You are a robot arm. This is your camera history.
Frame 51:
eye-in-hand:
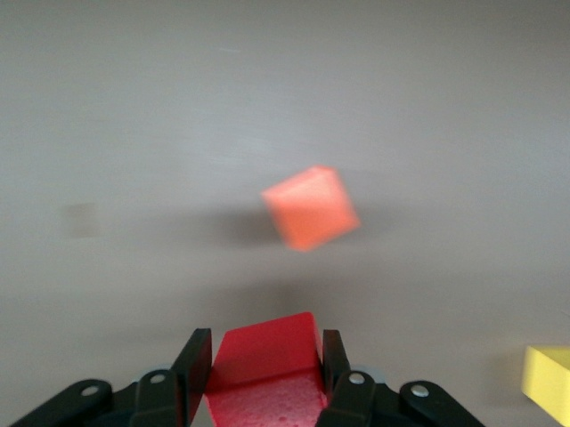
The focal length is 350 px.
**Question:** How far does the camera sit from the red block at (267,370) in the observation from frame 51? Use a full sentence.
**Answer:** The estimated depth of the red block at (267,370) in the observation from frame 51 from the camera is 5.8 inches.

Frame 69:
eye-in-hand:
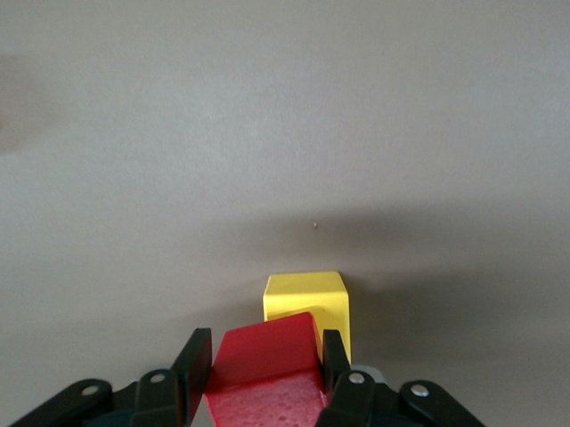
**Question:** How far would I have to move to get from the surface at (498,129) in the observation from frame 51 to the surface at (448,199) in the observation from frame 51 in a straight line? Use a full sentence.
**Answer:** The surface at (448,199) in the observation from frame 51 lies at a distance from the surface at (498,129) in the observation from frame 51 of about 2.9 inches.

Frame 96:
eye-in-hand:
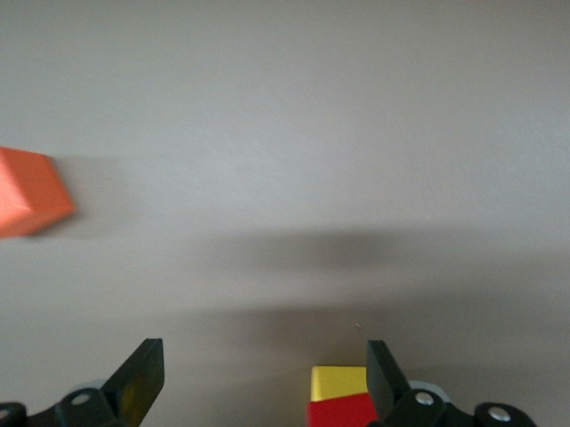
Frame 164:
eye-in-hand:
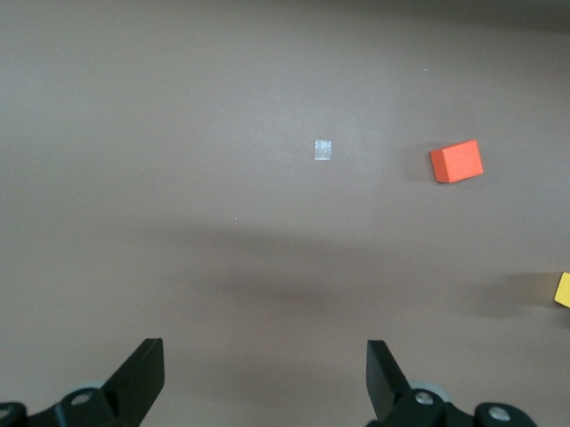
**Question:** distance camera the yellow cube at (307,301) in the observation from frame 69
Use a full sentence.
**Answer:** The yellow cube at (307,301) in the observation from frame 69 sits 7.9 inches from the camera.

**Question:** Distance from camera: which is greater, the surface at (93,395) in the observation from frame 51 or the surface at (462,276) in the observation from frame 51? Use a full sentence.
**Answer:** Of the surface at (93,395) in the observation from frame 51 and the surface at (462,276) in the observation from frame 51, the one sitting further away is the surface at (462,276) in the observation from frame 51.

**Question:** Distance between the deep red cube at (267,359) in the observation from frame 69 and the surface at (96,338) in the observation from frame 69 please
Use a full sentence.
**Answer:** Measured point to point, the deep red cube at (267,359) in the observation from frame 69 and the surface at (96,338) in the observation from frame 69 are 6.8 inches apart.

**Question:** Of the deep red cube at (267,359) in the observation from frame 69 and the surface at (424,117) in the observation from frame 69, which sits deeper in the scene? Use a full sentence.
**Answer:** Of the deep red cube at (267,359) in the observation from frame 69 and the surface at (424,117) in the observation from frame 69, the one with the larger depth is the surface at (424,117) in the observation from frame 69.

